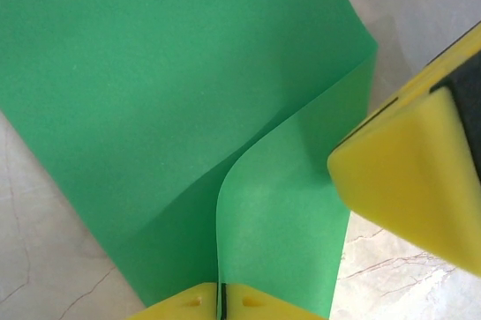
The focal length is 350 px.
The photo places the green sheet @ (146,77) at a depth of 3.4 inches.
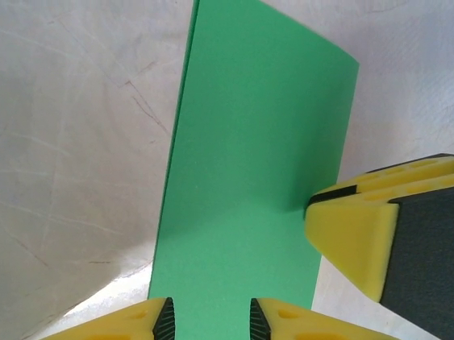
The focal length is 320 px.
The photo places the green sheet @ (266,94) at a depth of 5.0 inches.
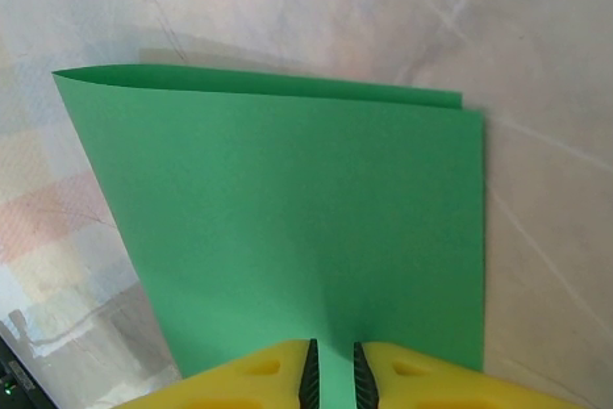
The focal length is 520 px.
The photo places the green sheet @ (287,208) at a depth of 3.4 inches.
